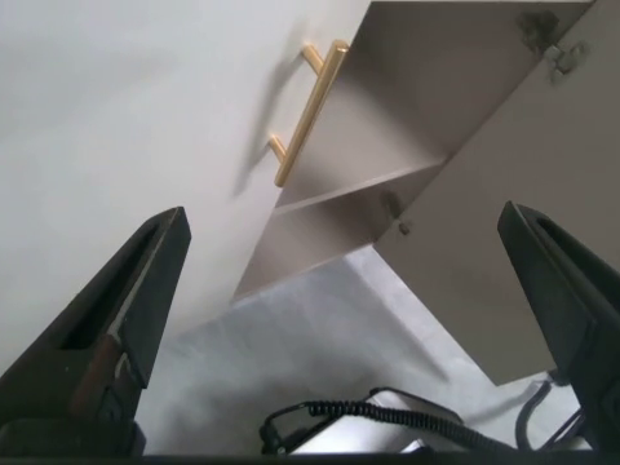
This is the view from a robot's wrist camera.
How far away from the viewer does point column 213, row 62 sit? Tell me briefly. 10.6in, roughly.
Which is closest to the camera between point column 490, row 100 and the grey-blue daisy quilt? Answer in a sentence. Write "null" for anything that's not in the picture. null
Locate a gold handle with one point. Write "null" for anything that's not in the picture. column 310, row 110
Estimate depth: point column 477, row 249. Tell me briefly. 28.7in or so.
